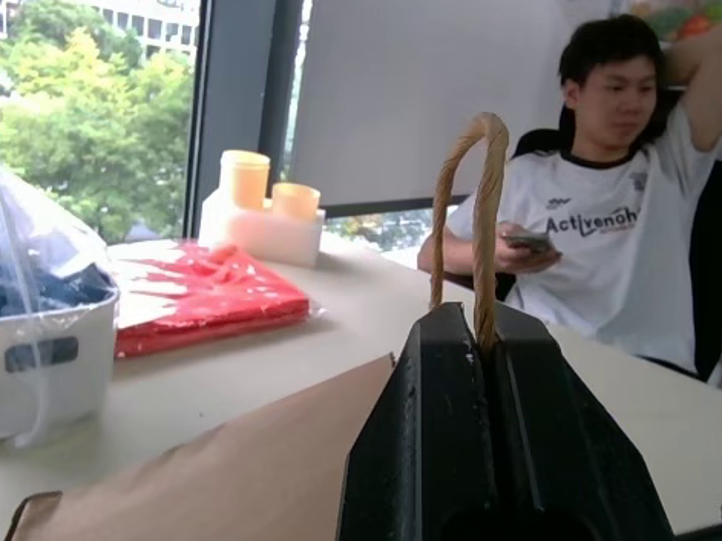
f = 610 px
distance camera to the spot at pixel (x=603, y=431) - 6.4 cm
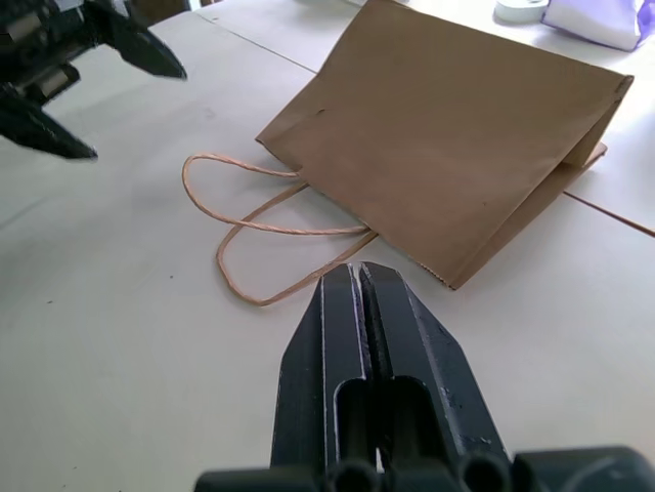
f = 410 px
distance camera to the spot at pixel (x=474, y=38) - 25.6 cm
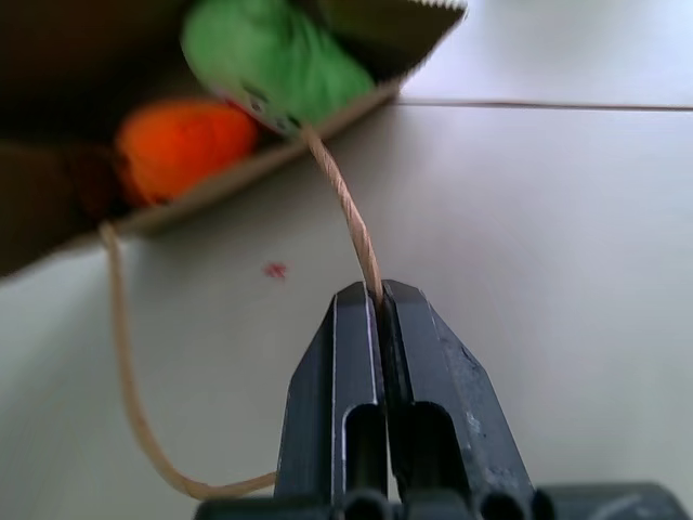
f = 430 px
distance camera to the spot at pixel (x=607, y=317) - 15.4 cm
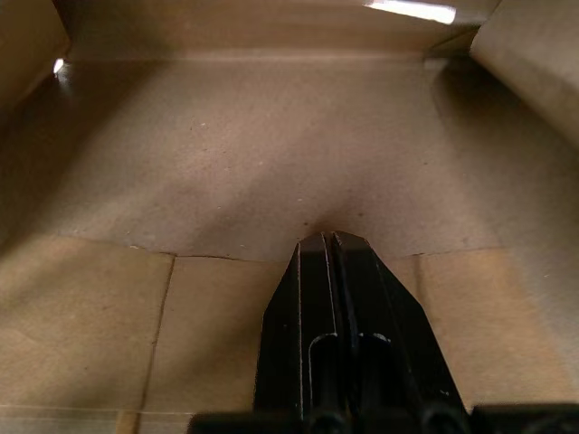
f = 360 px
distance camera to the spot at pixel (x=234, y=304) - 9.6 cm
